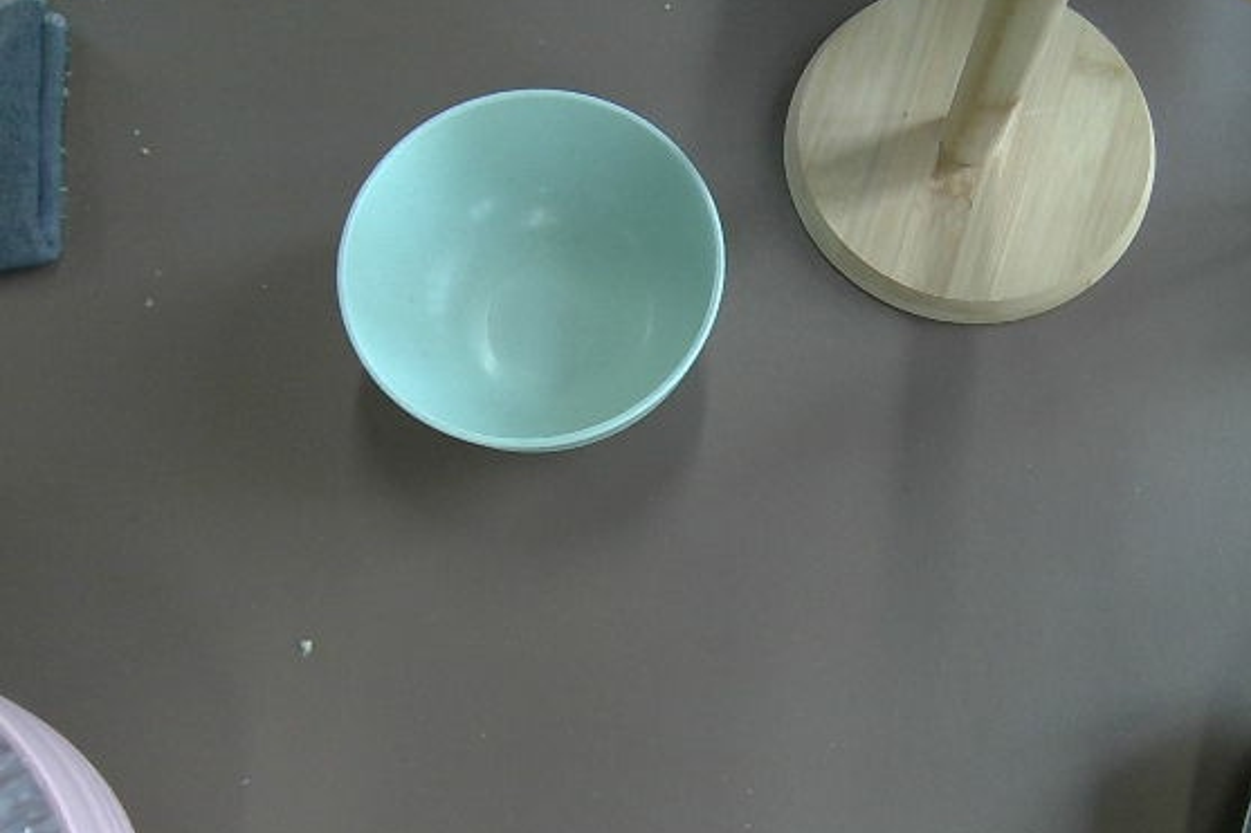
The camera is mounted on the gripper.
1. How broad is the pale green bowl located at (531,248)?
13.4 cm
